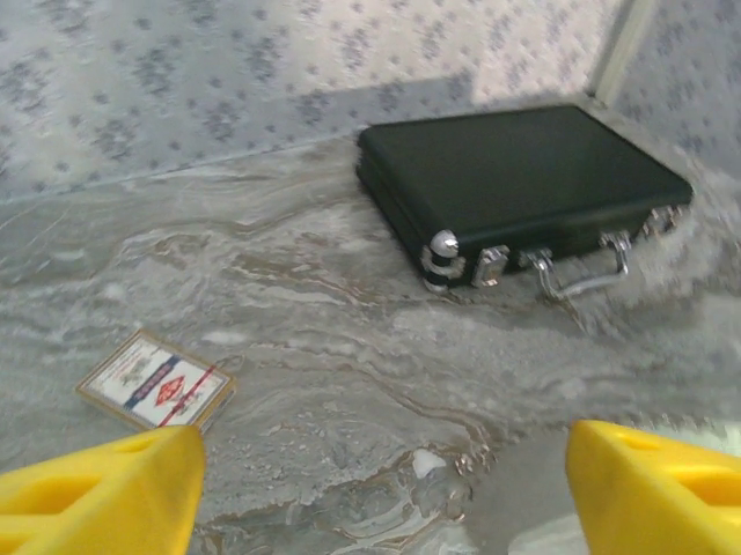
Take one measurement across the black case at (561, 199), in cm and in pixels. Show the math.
Actual span ≈ 30.5 cm
Endpoints: (387, 219), (690, 186)
Span in pixels = sqrt((690 - 387)^2 + (219 - 186)^2) = 305 px
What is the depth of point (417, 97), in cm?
64.6
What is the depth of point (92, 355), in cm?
33.6
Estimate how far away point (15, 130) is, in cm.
43.8
